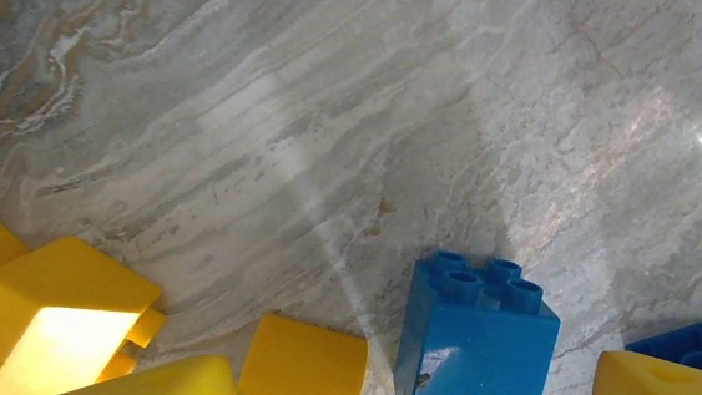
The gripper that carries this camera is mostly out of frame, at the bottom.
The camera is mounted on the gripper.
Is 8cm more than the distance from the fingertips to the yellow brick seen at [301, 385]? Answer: Yep.
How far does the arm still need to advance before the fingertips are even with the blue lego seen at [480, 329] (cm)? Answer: Around 2.0cm to go.
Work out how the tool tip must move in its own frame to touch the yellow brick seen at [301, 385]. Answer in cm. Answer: You'd move 2.9cm left, 2.7cm down and 2.5cm forward.
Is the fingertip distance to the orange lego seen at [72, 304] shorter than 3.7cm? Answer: Nope.
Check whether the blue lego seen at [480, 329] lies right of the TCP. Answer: Yep.
